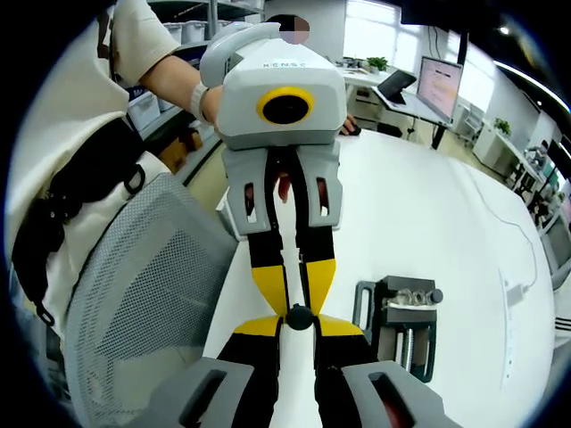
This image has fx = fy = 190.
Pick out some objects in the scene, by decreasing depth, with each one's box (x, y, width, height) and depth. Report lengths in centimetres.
1. metal shelf: [175, 133, 46, 52]; 145.1 cm
2. brown cardboard box: [159, 138, 28, 36]; 126.2 cm
3. metal shelf: [139, 106, 43, 34]; 93.3 cm
4. laptop: [377, 70, 40, 34]; 50.4 cm

